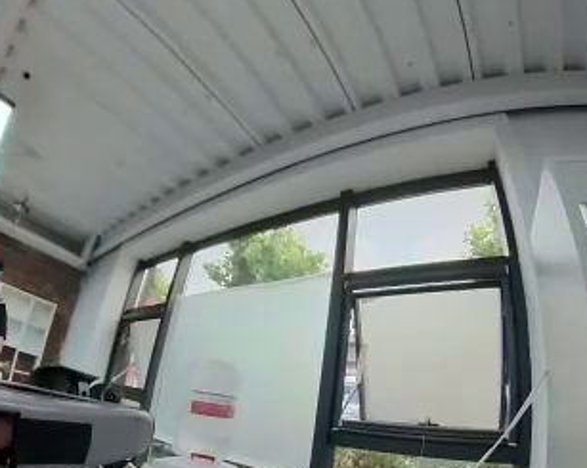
i need the depth for the spot at pixel x=174, y=228
Give it in centimetres.
260
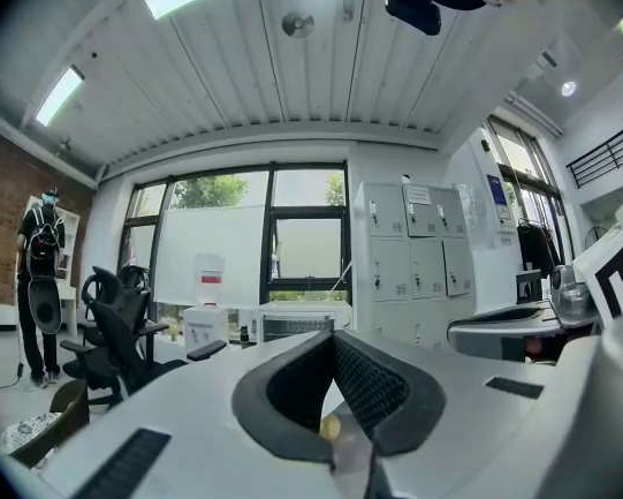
i need the depth for the spot at pixel x=214, y=307
Give it in centimetres.
136
